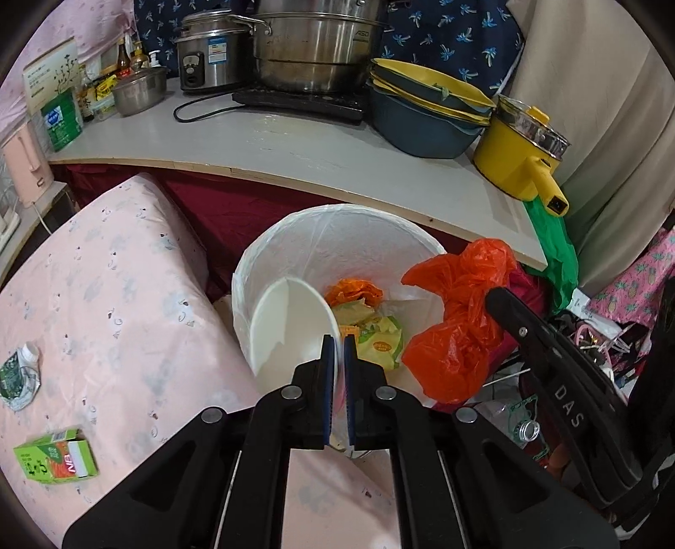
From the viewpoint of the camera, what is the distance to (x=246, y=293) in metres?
0.236

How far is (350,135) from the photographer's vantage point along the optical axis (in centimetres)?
41.9

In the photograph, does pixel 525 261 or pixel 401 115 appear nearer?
pixel 525 261

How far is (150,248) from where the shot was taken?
0.843 feet

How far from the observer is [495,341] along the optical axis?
14.3 cm

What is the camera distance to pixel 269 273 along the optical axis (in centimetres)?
29.9

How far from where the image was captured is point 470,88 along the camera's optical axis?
14.98 inches

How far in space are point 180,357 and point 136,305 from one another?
3.41 inches

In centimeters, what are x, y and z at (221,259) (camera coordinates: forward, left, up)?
(67.7, 32.8, 4.0)

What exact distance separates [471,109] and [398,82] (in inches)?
4.77

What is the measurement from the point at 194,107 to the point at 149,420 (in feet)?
2.076

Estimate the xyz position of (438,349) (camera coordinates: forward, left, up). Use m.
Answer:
(0.153, -0.064, -0.048)

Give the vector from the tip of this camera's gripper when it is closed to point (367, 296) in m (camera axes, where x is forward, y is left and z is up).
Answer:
(0.264, -0.045, 0.000)

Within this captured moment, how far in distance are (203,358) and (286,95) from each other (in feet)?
1.563

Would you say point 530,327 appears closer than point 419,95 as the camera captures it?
Yes

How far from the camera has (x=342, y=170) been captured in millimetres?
342

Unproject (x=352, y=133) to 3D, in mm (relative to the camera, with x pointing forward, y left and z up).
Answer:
(423, -25, 255)

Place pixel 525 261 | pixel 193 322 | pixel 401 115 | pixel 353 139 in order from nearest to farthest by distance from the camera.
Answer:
pixel 193 322, pixel 525 261, pixel 401 115, pixel 353 139

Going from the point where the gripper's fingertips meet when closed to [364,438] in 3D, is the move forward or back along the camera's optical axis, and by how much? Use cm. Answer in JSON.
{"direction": "back", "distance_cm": 6.6}

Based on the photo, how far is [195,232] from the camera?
600mm

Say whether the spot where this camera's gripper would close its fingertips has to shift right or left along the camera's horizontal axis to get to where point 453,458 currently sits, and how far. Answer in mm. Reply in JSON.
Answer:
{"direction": "right", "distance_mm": 33}

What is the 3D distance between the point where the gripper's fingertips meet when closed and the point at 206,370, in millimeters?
142

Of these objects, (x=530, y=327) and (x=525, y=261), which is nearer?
(x=530, y=327)

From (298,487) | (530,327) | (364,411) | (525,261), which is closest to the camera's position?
(364,411)

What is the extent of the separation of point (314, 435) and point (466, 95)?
0.587 m

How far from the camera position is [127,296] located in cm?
21.9

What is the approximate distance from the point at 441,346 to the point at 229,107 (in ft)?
1.921
